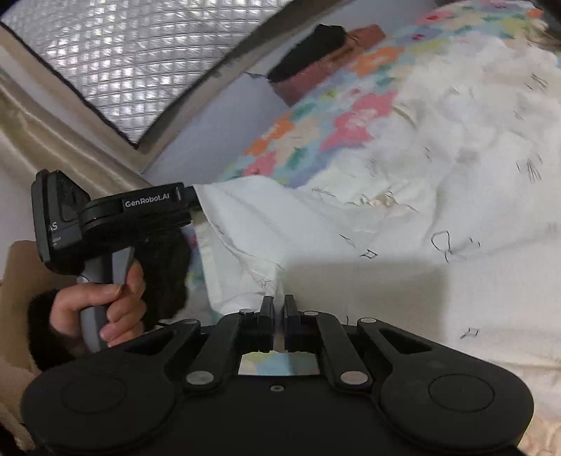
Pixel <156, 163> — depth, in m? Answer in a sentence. In camera coordinates, pixel <156, 163> has a depth of 1.023 meters.
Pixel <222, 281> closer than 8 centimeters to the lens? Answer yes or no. no
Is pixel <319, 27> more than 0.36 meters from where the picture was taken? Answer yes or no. yes
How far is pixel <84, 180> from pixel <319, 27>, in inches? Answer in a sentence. Going straight from pixel <84, 180> to pixel <319, 27> covers 42.9 inches.
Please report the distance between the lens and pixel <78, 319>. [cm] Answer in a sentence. Pixel <78, 319> lies at roughly 18.6 centimeters from the camera.
